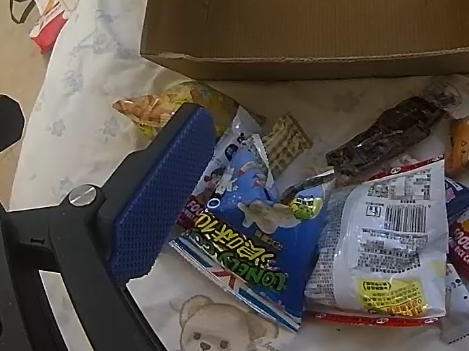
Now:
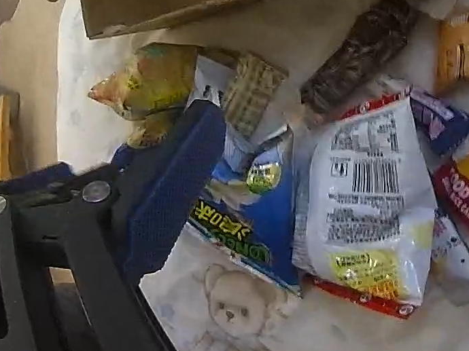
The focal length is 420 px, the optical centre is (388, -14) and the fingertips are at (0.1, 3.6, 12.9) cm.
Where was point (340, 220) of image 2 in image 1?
[371, 251]
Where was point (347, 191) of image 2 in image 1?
[379, 228]
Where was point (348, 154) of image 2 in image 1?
[382, 200]
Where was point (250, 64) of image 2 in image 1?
[287, 125]
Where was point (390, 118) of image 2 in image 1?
[427, 173]
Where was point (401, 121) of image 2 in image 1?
[435, 176]
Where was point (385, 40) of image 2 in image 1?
[412, 128]
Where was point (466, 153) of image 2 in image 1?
out of view
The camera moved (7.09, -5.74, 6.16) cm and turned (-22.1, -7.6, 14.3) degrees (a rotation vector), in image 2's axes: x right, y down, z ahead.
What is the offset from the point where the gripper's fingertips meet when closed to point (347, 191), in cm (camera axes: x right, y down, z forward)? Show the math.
In image 1: (379, 228)
Lens distortion: too large to triangulate
Depth by eye ≈ 19.0 cm
Right of the camera ≈ -2.0 cm
Down from the camera ≈ 10.2 cm
Offset = (right, down, depth) − fingertips = (-2.0, 10.2, 19.0) − (0.1, 3.6, 12.9) = (-2.1, 6.6, 6.1) cm
Would closing now pinch that exact spot? no
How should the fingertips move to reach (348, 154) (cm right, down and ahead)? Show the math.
In image 1: (382, 200)
Lens distortion: too large to triangulate
Depth by eye ≈ 20.2 cm
Right of the camera ≈ -2.1 cm
Down from the camera ≈ 8.6 cm
Offset = (right, down, depth) − fingertips = (-2.1, 8.6, 20.2) − (0.1, 3.6, 12.9) = (-2.2, 5.0, 7.3) cm
Would closing now pinch that exact spot? no
